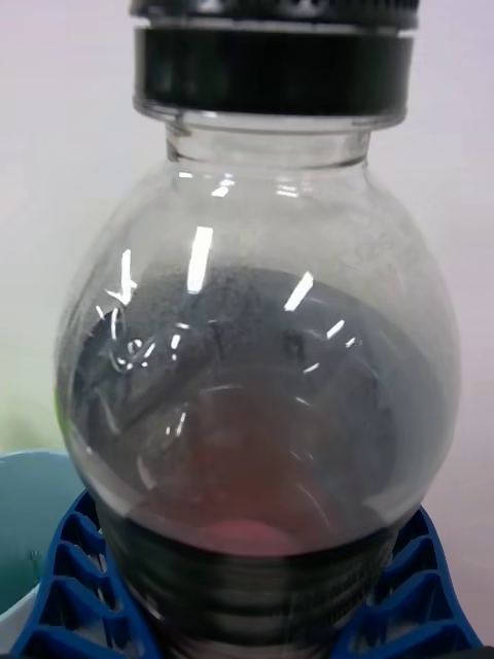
Prompt: Distance from camera: which is greater, point column 429, row 79 or point column 61, row 257?
A: point column 61, row 257
B: point column 429, row 79
Response: A: point column 61, row 257

Prompt: How much distance separates the camera from point column 24, row 273?
A: 34.5 centimeters
B: 5.6 centimeters
C: 18.9 centimeters
D: 10.3 centimeters
Response: A: 34.5 centimeters

Prompt: distance camera point column 105, row 186
A: 73.3 centimeters
B: 31.1 centimeters
C: 47.8 centimeters
Response: B: 31.1 centimeters

Prompt: Estimate how far from the lens point column 464, row 235 is.
A: 112.0 centimeters
B: 29.6 centimeters
C: 57.6 centimeters
Response: B: 29.6 centimeters

Prompt: Guess how far point column 43, row 144 is from the lens.
A: 29.9 centimeters
B: 8.3 centimeters
C: 15.7 centimeters
Response: A: 29.9 centimeters

Prompt: Taking depth into account, what's the distance between point column 429, row 79 and point column 37, row 120?
A: 49.2 centimeters
B: 158.3 centimeters
C: 27.4 centimeters
D: 88.2 centimeters
Response: C: 27.4 centimeters

Prompt: Quick check: how far is point column 61, row 257 from point column 24, row 273?
A: 3.7 centimeters
B: 1.8 centimeters
Response: A: 3.7 centimeters

Prompt: Tell me how far into the scene point column 37, row 120 sits, measured from the camera.
A: 29.1 centimeters
B: 18.9 centimeters
C: 44.8 centimeters
Response: A: 29.1 centimeters

